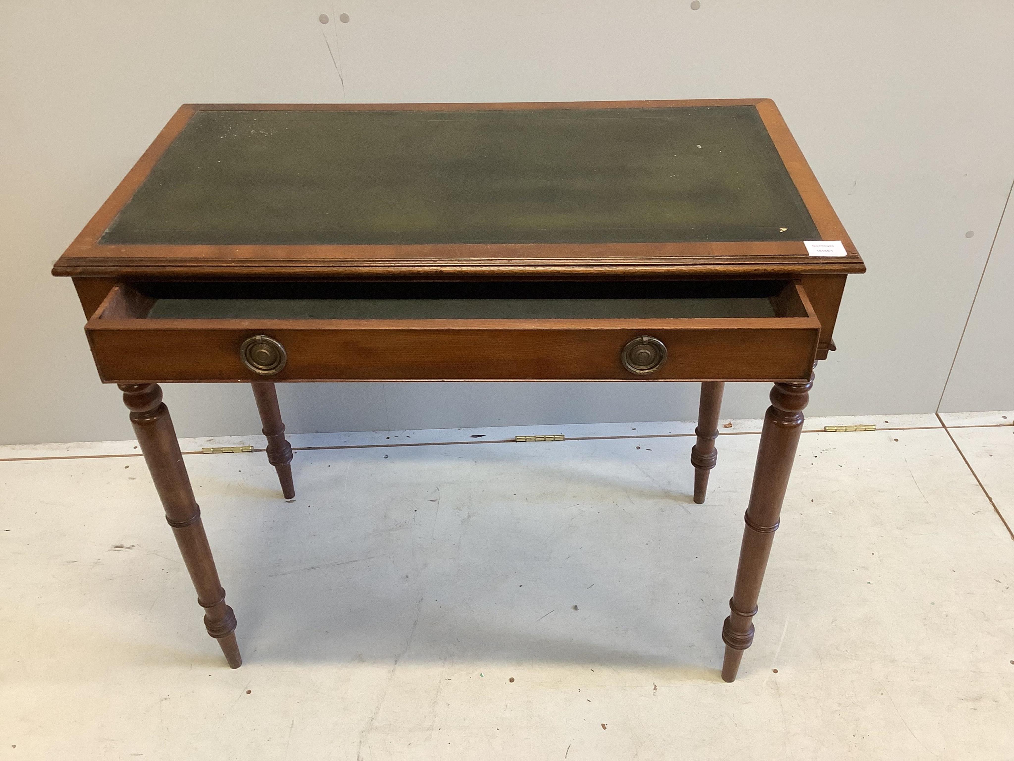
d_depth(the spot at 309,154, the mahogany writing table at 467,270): 22 cm.
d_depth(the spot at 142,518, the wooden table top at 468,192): 50 cm.
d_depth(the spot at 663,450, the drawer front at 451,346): 79 cm.
